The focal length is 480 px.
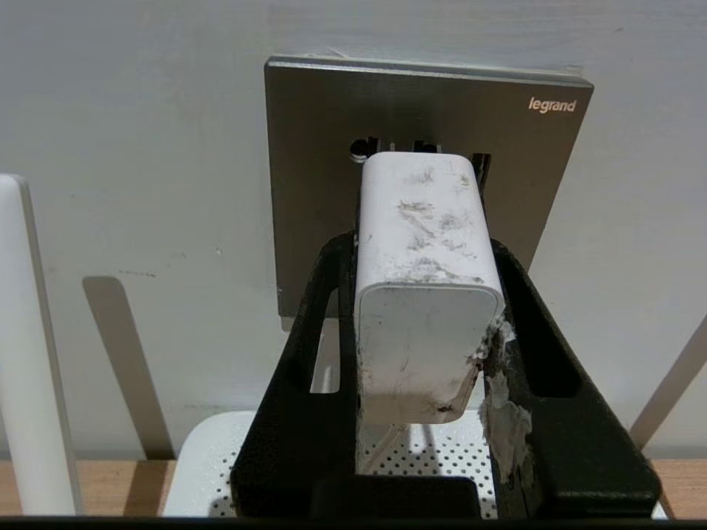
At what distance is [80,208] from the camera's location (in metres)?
0.159

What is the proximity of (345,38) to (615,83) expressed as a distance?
0.078 metres

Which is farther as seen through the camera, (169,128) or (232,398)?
(232,398)

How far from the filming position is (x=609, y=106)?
139 millimetres

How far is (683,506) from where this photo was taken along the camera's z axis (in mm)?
236

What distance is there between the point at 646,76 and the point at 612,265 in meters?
0.070

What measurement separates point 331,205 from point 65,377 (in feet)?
0.481

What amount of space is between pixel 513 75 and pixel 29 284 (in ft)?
0.443

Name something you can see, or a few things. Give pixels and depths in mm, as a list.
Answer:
- wall socket (314, 183): 143 mm
- adapter (426, 280): 76 mm
- router (195, 471): 202 mm

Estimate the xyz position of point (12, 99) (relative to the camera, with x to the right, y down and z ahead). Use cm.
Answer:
(-9.5, -4.6, 13.8)

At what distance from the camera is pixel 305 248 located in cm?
15.7

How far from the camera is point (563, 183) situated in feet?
0.507

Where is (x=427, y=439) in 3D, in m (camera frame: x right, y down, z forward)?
(0.033, 0.077, 0.207)

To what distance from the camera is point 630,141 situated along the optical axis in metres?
0.146

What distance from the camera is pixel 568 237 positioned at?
168 mm

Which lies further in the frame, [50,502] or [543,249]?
[543,249]

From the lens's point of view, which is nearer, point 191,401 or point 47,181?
point 47,181

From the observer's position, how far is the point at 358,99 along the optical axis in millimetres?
127
